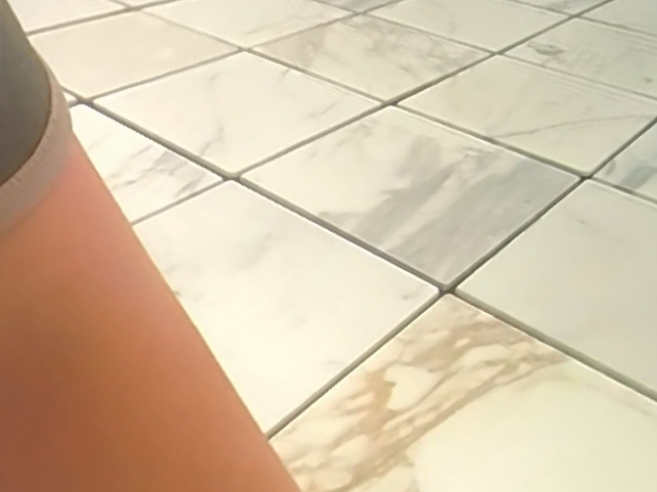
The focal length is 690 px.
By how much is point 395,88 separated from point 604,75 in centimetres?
37.4

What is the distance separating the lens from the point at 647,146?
92.1 cm

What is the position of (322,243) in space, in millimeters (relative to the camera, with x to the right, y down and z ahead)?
(-6, -3, 725)

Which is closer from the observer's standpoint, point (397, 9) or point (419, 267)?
point (419, 267)

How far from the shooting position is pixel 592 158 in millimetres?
888

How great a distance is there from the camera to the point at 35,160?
15.9 centimetres

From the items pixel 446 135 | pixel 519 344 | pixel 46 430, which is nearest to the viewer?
pixel 46 430

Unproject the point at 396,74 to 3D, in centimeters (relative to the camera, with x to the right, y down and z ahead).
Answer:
(10.6, -26.8, 108.0)

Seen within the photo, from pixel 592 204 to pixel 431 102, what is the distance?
0.958 ft

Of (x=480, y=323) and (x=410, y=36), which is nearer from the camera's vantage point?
(x=480, y=323)

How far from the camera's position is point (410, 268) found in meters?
0.695

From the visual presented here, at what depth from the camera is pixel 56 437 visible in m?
0.175

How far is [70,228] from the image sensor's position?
17.0 centimetres

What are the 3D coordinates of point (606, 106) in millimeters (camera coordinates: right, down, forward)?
(411, -207, 1020)

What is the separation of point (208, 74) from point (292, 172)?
361 millimetres

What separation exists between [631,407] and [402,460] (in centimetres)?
19.9

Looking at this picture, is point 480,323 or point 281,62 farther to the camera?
point 281,62

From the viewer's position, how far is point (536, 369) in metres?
0.587

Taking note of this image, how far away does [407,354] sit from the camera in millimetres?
597

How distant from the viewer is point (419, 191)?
0.807 meters

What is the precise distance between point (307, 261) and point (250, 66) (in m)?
0.536

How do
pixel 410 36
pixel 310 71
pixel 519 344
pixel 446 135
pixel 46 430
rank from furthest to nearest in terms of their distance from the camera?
1. pixel 410 36
2. pixel 310 71
3. pixel 446 135
4. pixel 519 344
5. pixel 46 430

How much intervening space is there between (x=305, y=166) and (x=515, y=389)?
0.398m
